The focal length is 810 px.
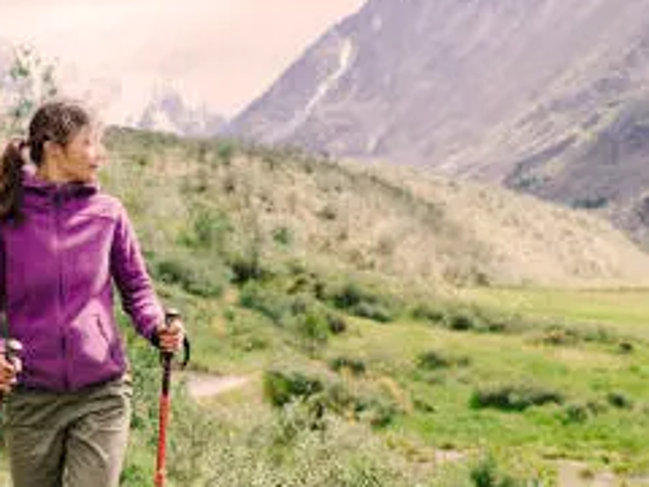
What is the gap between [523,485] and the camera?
51.4 feet

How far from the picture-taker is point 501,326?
5518 centimetres

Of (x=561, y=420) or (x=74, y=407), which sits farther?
(x=561, y=420)

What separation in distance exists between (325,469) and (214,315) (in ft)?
100

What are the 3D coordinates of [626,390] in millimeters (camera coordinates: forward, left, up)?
(35808, -13164, -6523)

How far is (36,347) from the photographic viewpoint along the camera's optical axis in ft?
14.9

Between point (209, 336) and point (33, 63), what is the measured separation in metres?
14.5

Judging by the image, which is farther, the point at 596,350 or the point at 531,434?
the point at 596,350

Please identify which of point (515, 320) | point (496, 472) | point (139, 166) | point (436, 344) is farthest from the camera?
point (139, 166)

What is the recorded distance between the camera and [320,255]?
67769mm

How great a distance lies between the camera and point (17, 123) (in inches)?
1205

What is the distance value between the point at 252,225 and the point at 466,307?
54.2 ft

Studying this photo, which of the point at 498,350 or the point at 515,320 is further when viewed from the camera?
the point at 515,320

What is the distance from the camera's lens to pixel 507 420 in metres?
29.4

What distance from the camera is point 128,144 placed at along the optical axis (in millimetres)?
77376

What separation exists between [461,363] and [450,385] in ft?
15.8

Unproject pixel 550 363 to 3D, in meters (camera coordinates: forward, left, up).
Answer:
(41.73, -11.50, -6.23)

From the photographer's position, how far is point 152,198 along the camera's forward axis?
56433 mm

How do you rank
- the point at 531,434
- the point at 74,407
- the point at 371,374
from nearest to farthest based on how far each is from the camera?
the point at 74,407, the point at 531,434, the point at 371,374

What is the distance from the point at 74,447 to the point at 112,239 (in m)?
1.26

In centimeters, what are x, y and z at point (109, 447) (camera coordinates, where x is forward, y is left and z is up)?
(461, 126, -120)

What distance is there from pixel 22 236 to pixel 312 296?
149ft

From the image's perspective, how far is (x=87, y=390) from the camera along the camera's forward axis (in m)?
4.64
